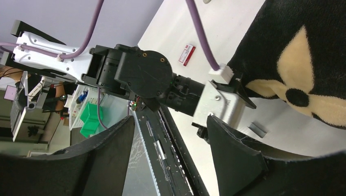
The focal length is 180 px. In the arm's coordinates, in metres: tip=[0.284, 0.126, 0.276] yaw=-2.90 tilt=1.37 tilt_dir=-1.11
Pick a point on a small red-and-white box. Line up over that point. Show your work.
Small red-and-white box: at (187, 54)
Going straight down, the gripper lands at: (277, 146)
Gap right in the picture ~ -0.198 m
Gap up in the picture ~ 0.301 m
Picture right, in the arm's axes = (cos(yaw), sin(yaw)) = (cos(-2.90), sin(-2.90)) = (-0.971, -0.239)
Picture up, in the arm's axes = (-sin(yaw), cos(yaw)) = (0.239, -0.971)
Move = gap right * picture right + gap up * picture up = -0.198 * (-0.971, -0.239) + 0.301 * (0.239, -0.971) = (0.264, -0.245) m
Goal = tip + move = (0.284, 0.126) + (0.264, -0.245) = (0.548, -0.119) m
Distance to move = sqrt(0.264**2 + (-0.245)**2) = 0.360 m
Lined up before the move (within 0.02 m)? 0.360 >= 0.02, so no
